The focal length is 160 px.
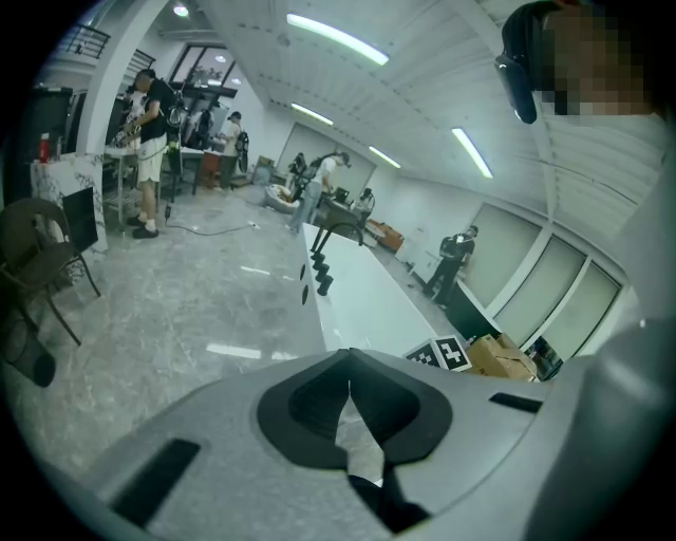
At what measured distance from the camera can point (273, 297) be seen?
4.143 ft

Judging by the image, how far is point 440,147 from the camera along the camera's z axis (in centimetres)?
249.2

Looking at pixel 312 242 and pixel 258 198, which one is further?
pixel 258 198

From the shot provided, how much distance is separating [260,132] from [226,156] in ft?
8.002

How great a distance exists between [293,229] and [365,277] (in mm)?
1822

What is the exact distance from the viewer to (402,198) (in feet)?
16.582

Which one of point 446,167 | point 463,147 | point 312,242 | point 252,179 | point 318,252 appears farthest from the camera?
point 252,179

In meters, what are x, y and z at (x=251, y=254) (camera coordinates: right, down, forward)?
(-0.980, -0.182, 1.594)

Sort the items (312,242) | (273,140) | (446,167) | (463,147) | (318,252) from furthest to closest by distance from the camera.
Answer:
(273,140) → (446,167) → (463,147) → (312,242) → (318,252)

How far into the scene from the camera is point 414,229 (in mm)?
4331

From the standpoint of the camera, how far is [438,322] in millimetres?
2331

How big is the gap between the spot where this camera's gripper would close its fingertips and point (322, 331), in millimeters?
440

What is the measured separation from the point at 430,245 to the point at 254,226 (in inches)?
158.79

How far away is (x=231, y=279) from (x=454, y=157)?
427.8 cm

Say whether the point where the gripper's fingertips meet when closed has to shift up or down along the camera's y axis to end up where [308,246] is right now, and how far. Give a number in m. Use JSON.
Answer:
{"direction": "up", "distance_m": 0.213}

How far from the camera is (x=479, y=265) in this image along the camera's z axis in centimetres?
285.1

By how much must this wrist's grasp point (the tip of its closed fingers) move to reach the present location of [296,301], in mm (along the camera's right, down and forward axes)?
(-298, 140, 863)

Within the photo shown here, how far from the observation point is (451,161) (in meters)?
2.701

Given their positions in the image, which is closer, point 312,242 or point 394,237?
point 312,242

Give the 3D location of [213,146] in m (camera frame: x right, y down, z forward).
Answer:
(-2.951, -2.867, 2.516)

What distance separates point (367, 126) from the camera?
3.271m

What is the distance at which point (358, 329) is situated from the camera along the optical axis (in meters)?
1.257

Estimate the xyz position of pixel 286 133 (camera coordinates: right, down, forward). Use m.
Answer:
(-1.741, -4.296, 3.948)

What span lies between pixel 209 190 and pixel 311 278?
11.556ft

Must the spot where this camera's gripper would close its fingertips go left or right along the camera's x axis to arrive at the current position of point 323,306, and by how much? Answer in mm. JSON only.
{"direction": "left", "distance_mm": 82}

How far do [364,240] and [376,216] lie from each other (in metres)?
1.984

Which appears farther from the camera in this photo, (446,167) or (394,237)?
(394,237)
